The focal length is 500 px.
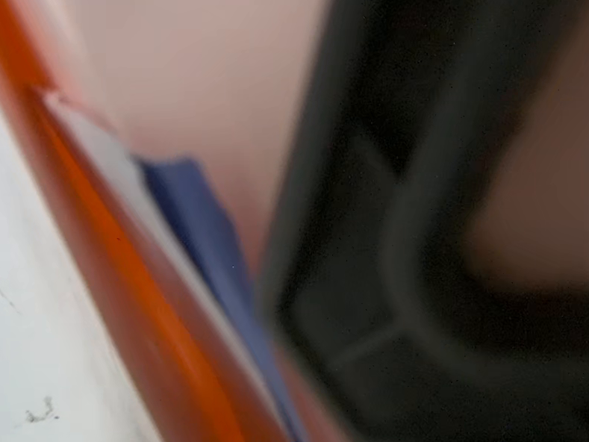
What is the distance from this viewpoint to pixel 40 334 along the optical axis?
14.6 centimetres

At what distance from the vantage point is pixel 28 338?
144mm

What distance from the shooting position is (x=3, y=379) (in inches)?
5.53

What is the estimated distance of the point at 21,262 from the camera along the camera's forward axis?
143 mm

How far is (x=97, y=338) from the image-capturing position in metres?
0.15
